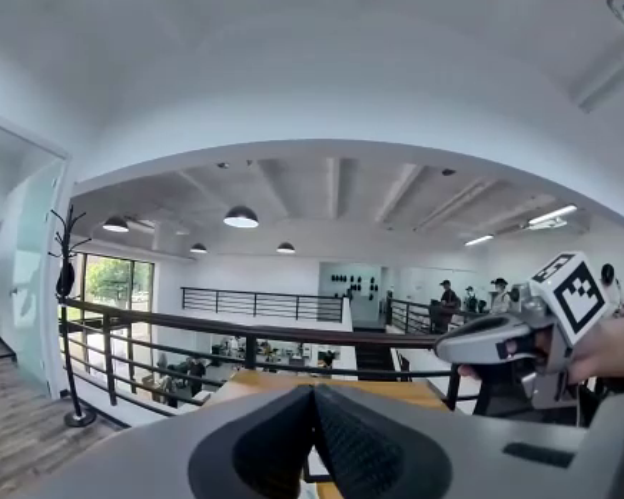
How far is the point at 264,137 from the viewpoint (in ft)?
4.354

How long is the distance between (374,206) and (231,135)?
5.614m

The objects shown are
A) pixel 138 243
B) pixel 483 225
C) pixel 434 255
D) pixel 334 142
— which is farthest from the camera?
pixel 434 255

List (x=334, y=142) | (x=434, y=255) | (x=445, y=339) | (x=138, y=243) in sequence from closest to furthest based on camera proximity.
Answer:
(x=445, y=339) → (x=334, y=142) → (x=138, y=243) → (x=434, y=255)

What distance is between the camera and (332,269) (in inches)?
297.93

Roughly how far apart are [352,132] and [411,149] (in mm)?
385

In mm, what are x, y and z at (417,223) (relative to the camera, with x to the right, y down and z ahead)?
(3564, -950, 6985)

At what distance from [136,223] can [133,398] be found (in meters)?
4.316

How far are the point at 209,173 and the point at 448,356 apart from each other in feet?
17.320

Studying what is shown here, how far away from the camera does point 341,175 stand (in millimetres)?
4865

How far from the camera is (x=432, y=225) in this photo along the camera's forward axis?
6.525 metres

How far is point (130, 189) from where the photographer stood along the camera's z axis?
4261mm

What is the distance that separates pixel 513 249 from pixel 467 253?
1.954 meters

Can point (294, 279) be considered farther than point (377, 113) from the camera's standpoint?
Yes

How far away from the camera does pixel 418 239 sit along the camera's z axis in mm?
7248

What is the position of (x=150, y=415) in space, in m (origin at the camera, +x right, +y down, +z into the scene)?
(-1.290, 1.252, 1.144)

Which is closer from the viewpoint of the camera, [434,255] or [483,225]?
[483,225]

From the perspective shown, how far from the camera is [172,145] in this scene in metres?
1.405

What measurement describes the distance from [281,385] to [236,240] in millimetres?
7168

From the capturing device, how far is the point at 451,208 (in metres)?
5.103

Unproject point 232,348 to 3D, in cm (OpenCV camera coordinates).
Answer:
(-328.3, 396.3, 787.9)

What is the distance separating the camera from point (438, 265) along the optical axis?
23.069ft

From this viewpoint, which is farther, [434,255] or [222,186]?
[434,255]
